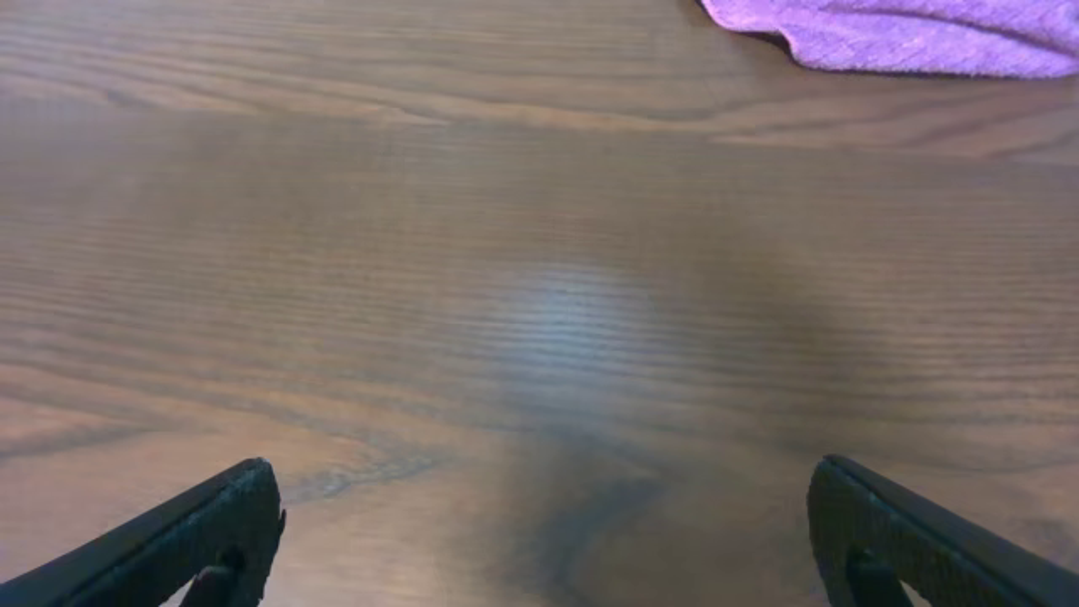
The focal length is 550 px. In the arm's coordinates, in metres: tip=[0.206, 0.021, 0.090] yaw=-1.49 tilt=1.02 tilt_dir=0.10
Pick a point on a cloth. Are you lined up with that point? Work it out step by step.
Cloth: at (941, 36)
Going straight down, the gripper lands at: (541, 579)
Error right in the image ≈ 0.217 m
Error up in the image ≈ 0.262 m
Image right, in the arm's axes = (cos(yaw), sin(yaw)) = (cos(-1.49), sin(-1.49)) = (0.081, -0.997)
Image up, in the arm's axes = (-sin(yaw), cos(yaw)) = (0.997, 0.081)
Move = error right × image right + error up × image up = 0.217 × (0.081, -0.997) + 0.262 × (0.997, 0.081) = (0.279, -0.195) m
New position = tip + move = (0.206, 0.021) + (0.279, -0.195) = (0.485, -0.174) m
Length of the move = √(0.279² + (-0.195)²) = 0.340 m
Lined up (within 0.02 m)? 0.340 ≥ 0.02, so no
